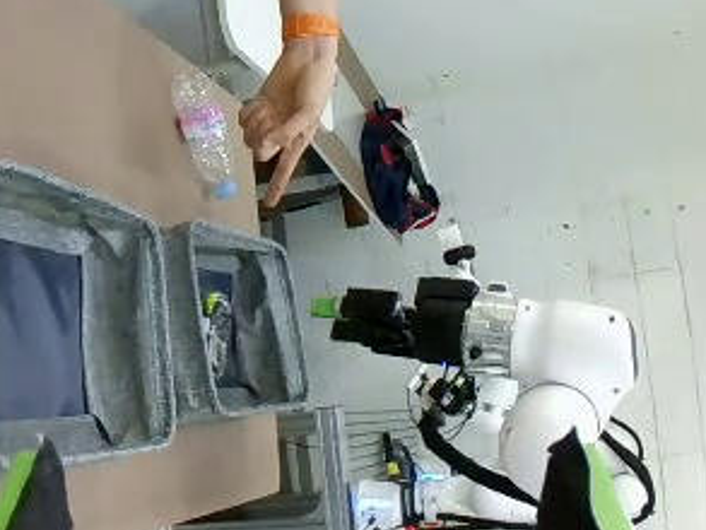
**Question:** Does point (642, 326) lie farther from the camera than point (213, 398)? Answer in JSON.
**Answer:** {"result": true}

**Question:** Does point (456, 20) lie farther from the camera than point (254, 444)? Answer in JSON.
**Answer:** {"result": true}

**Question:** Does point (85, 222) lie farther from the camera than point (644, 102)? Answer in JSON.
**Answer:** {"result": false}

**Question:** what is distance of point (398, 97) to the camera
In meters, please. Answer in JSON.
**Answer:** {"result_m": 3.69}

